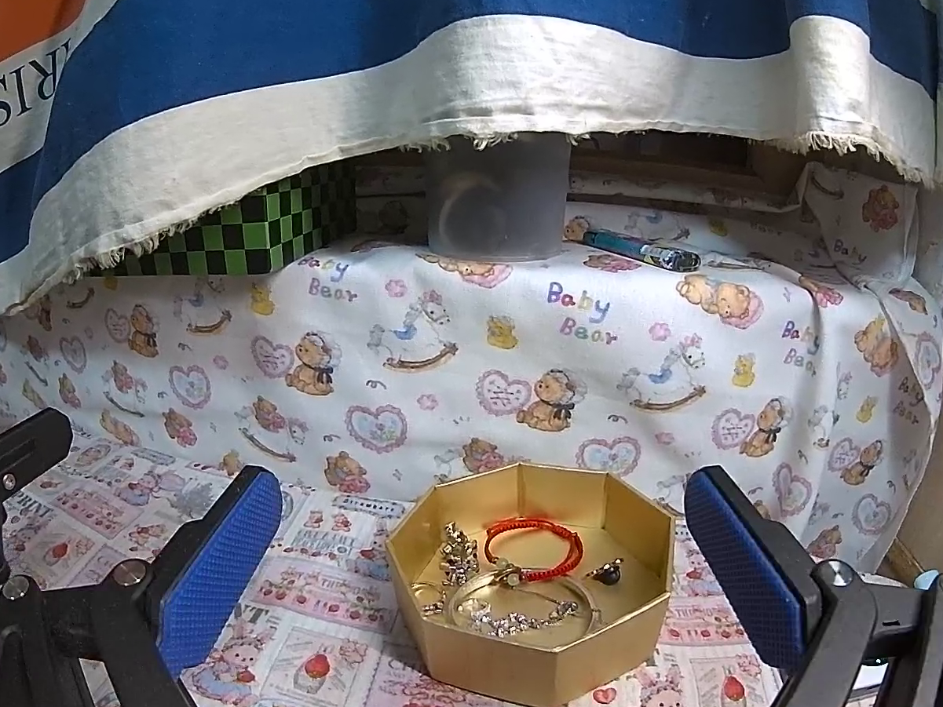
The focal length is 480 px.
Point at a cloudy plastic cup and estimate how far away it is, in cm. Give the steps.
Location: (497, 213)
Edges: (425, 198), (566, 198)
Size in pixels = 566 − 425 = 141 px
Actual size ≈ 7.5 cm
Depth = focal length × actual size / size in pixels = 480 × 7.5 / 141 = 25.5 cm
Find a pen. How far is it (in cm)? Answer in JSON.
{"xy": [642, 249], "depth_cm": 25.2}
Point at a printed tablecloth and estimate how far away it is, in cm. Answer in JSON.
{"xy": [360, 679], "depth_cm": 15.1}
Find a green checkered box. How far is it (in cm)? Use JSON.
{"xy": [234, 240], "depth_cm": 21.2}
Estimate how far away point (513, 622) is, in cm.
18.2
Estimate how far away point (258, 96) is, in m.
0.175
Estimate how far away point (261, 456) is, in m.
0.280
